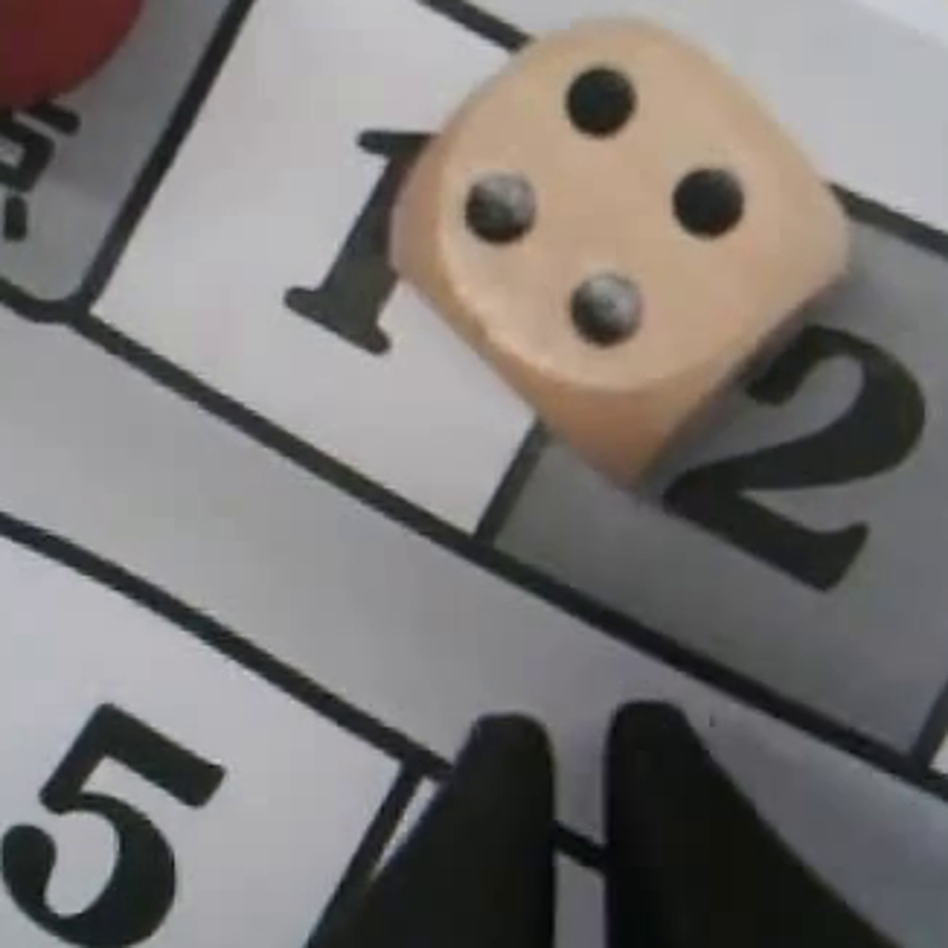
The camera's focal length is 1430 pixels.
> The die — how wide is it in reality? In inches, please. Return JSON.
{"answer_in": 1.2}
